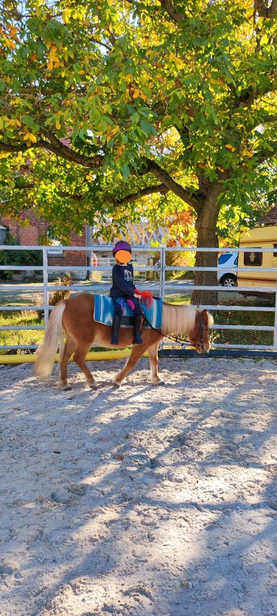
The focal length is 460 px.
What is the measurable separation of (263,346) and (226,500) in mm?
4798

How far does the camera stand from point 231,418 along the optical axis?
4676 mm

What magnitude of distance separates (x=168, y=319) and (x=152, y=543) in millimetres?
3447

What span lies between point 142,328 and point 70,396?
1214 millimetres

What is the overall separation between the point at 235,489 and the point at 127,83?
4867mm

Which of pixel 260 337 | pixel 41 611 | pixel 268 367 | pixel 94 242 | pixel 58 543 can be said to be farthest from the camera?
pixel 94 242

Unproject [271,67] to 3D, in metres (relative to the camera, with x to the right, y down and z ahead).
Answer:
(1.96, -3.55, 6.71)

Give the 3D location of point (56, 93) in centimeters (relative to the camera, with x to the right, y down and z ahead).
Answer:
(-115, -303, 643)

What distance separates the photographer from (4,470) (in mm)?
3463

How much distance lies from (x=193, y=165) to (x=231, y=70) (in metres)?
1.60

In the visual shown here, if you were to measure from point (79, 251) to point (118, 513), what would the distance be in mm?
21471

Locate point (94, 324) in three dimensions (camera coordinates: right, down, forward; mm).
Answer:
(-533, 199, 5535)

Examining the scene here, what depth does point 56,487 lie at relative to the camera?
125 inches

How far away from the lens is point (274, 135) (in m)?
7.47

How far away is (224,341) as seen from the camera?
8883 millimetres

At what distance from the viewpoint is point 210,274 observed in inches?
378

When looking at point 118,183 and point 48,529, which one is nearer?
point 48,529

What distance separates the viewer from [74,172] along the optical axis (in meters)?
10.3

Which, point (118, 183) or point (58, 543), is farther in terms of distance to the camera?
point (118, 183)

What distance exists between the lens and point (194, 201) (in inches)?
380

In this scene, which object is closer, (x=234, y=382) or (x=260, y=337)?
(x=234, y=382)

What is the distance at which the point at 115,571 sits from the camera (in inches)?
91.1

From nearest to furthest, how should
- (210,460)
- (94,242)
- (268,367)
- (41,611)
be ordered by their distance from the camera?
(41,611), (210,460), (268,367), (94,242)
